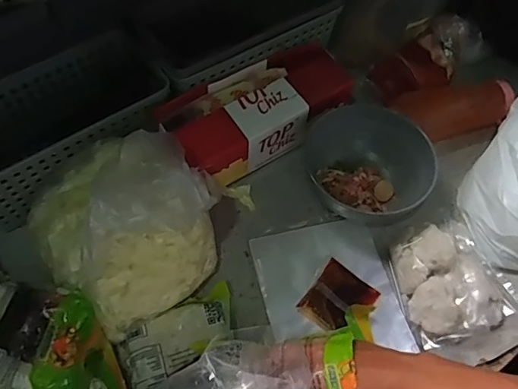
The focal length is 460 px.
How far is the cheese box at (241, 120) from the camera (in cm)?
62.8
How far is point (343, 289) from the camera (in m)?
0.536
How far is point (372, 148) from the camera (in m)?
0.574
